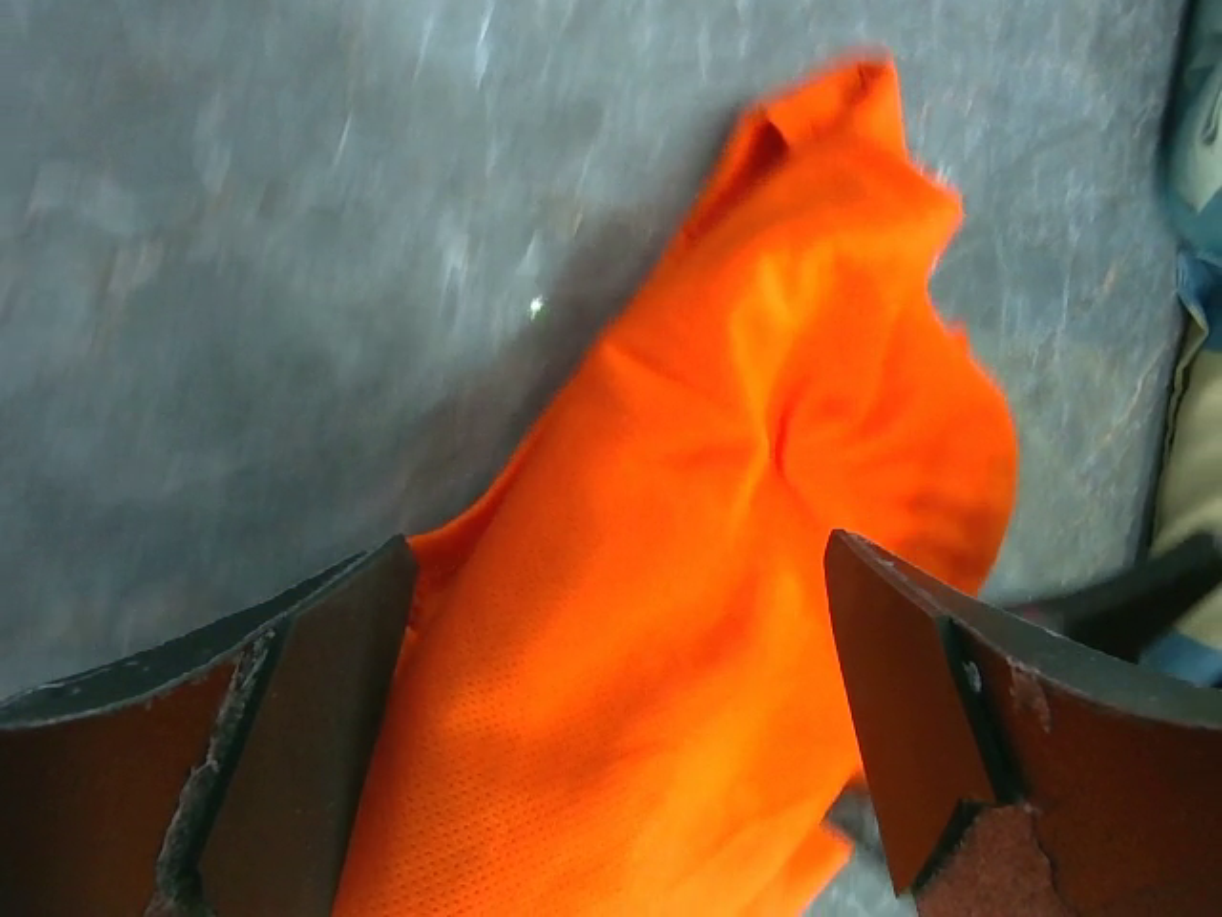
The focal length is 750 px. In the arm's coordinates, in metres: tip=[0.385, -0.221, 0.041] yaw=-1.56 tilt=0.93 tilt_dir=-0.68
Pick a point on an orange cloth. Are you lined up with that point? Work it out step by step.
Orange cloth: pixel (617, 734)
Spot straight below the gripper: (610, 553)
Gap right in the picture ≈ -0.006 m
Gap up in the picture ≈ -0.033 m
Picture right, in the arm's axes = (cos(yaw), sin(yaw)) = (cos(-1.56), sin(-1.56)) = (0.011, -1.000)
Picture up, in the arm's axes = (-sin(yaw), cos(yaw)) = (1.000, 0.011)
Move = gap right * picture right + gap up * picture up = -0.006 * (0.011, -1.000) + (-0.033) * (1.000, 0.011) = (-0.033, 0.006) m
Goal = tip + move = (0.385, -0.221) + (-0.033, 0.006) = (0.352, -0.215) m
Distance to move = sqrt((-0.033)^2 + 0.006^2) = 0.034 m
Lined up (within 0.02 m)? 0.034 >= 0.02, so no
